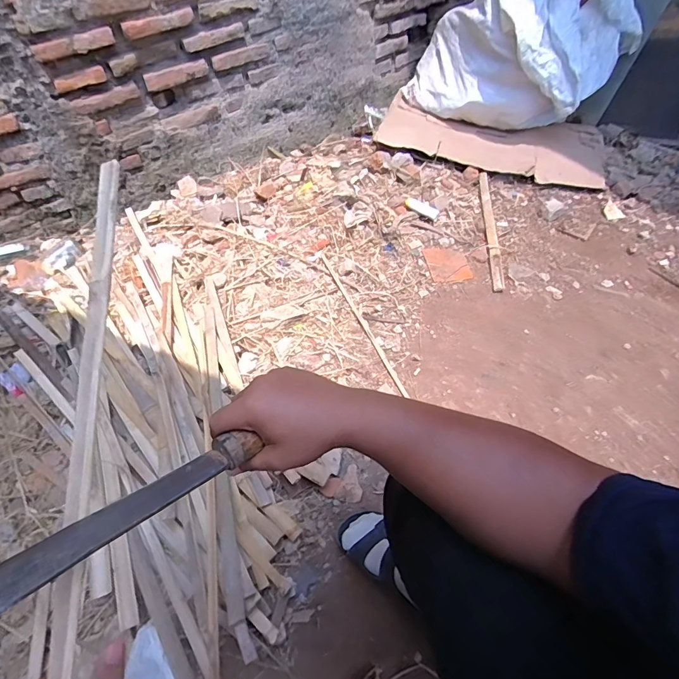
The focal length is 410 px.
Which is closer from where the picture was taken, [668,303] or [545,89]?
[668,303]

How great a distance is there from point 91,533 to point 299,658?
57.5 cm

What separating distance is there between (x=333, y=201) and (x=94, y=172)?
75.6cm

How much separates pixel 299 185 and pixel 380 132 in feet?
1.59

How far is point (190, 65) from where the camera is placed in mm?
1299

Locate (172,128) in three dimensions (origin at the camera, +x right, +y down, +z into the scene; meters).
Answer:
(-0.561, -0.712, 1.369)

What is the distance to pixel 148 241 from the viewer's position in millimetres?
1288

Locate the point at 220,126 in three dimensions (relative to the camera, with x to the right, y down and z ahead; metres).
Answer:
(-0.426, -0.766, 1.460)

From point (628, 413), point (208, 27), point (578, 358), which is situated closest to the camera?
point (628, 413)

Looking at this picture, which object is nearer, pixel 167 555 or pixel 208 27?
pixel 167 555

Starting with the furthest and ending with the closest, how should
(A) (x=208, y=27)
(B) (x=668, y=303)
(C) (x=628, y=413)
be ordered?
(A) (x=208, y=27) > (B) (x=668, y=303) > (C) (x=628, y=413)

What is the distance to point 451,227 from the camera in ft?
4.45

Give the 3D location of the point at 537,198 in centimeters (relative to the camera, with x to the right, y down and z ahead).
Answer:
(71.7, -51.0, 147.6)

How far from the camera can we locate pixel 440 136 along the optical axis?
1.61 m

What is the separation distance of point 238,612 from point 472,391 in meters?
0.67

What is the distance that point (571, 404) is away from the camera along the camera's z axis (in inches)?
37.56

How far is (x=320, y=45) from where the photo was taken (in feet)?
4.97

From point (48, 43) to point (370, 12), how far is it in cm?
113.1

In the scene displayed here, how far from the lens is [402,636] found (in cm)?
71.1

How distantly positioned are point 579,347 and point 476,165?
86.7cm

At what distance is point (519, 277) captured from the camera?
47.57 inches

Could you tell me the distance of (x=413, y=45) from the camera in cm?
176.5

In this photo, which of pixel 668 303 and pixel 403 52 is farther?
pixel 403 52
